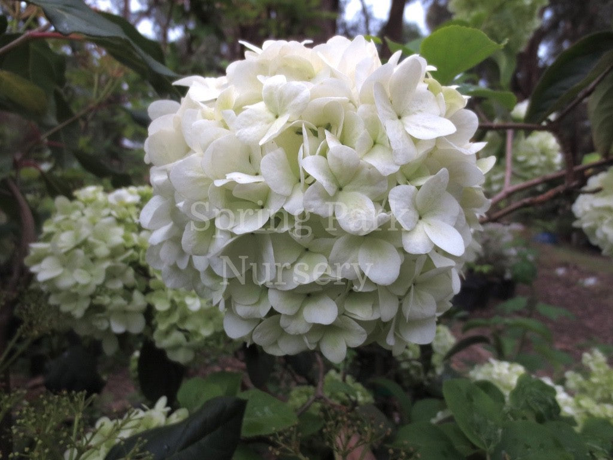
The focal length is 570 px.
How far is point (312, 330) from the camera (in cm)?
24.3
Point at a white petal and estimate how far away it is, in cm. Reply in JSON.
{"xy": [379, 260], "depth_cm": 22.1}
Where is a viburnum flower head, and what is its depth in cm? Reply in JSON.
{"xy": [316, 196], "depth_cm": 21.4}
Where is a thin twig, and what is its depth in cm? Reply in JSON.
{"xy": [515, 126], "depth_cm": 34.3}
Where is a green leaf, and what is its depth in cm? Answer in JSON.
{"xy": [456, 50], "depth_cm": 29.6}
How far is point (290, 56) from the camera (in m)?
0.24
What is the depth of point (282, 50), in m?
0.24
